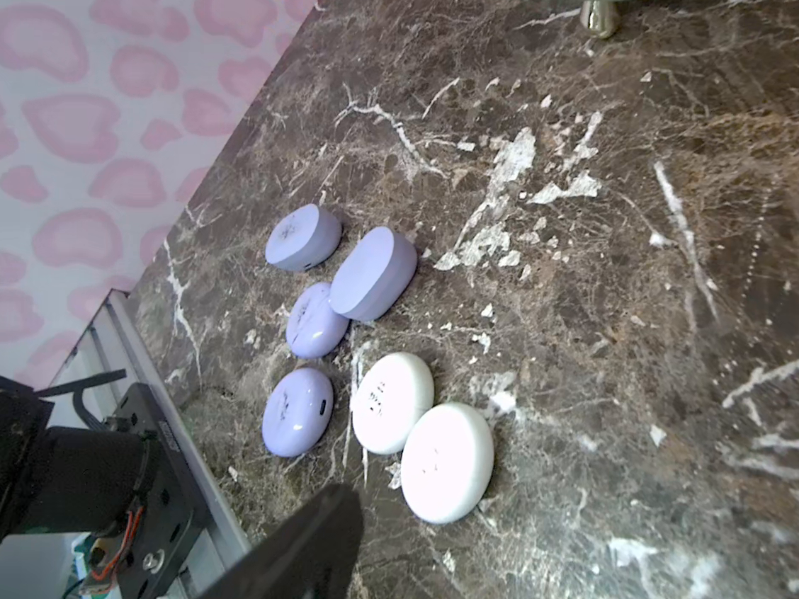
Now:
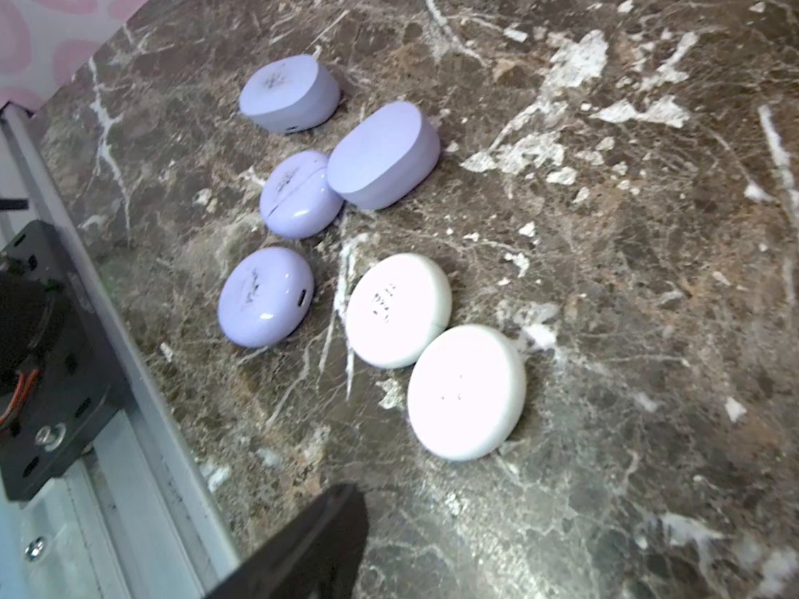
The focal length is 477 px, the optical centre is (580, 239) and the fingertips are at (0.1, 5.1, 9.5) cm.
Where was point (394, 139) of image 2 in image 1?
[376, 258]
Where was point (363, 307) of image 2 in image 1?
[362, 406]
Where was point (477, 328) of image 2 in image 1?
[448, 406]
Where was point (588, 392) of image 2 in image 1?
[544, 443]
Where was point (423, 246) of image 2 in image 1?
[411, 342]
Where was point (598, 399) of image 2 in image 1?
[551, 448]
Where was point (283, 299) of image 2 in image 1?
[308, 411]
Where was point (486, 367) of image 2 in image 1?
[455, 438]
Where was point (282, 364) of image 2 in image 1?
[316, 466]
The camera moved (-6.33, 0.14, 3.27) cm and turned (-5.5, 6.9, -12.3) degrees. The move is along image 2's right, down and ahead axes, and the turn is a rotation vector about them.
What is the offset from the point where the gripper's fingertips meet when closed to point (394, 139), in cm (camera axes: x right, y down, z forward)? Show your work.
In image 1: (376, 258)
Lens distortion: small
Without the rotation = (376, 258) rotated by (5.5, -6.9, 12.3) degrees = (309, 159)
Disparity in x = 309 − 394 = -85 px
Pixels from centre = 309 − 580 = -271 px
Depth = (focal length × move right − pixels from centre × move ahead) / disparity = (477 × (-6.33) − (-271) × 3.27) / (-85) = (-3019.41 − (-886.17)) / (-85) = -2133.24 / (-85) = 25.1 cm
Right of the camera ≈ -9.8 cm
Down from the camera ≈ -5.0 cm
Offset = (right, down, depth) − fingertips = (-9.8, -5.0, 25.1) − (0.1, 5.1, 9.5) = (-9.9, -10.1, 15.6) cm
Would closing now pinch that exact spot? no
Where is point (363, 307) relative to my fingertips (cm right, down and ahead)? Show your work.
In image 1: (362, 406)
Lens distortion: small
Without the rotation = (362, 406) rotated by (5.5, -6.9, 12.3) degrees = (267, 308)
Disparity in x = 267 − 363 = -96 px
Pixels from centre = 267 − 580 = -313 px
Depth = (focal length × move right − pixels from centre × move ahead) / disparity = (477 × (-6.33) − (-313) × 3.27) / (-96) = (-3019.41 − (-1023.51)) / (-96) = -1995.9 / (-96) = 20.8 cm
Right of the camera ≈ -9.5 cm
Down from the camera ≈ 2.8 cm
Offset = (right, down, depth) − fingertips = (-9.5, 2.8, 20.8) − (0.1, 5.1, 9.5) = (-9.6, -2.3, 11.3) cm
Would closing now pinch that exact spot? no
